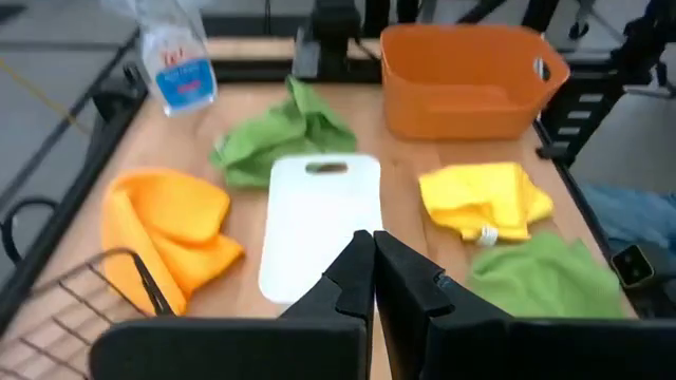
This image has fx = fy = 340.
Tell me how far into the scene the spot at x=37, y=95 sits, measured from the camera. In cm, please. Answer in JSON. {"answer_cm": 229.6}
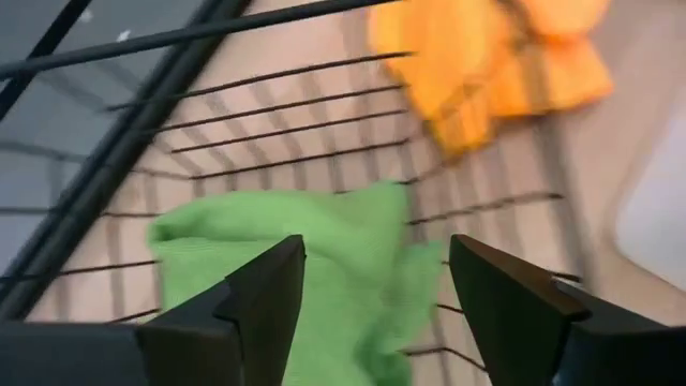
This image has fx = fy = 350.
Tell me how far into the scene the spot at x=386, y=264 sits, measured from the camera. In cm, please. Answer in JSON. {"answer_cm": 19.4}
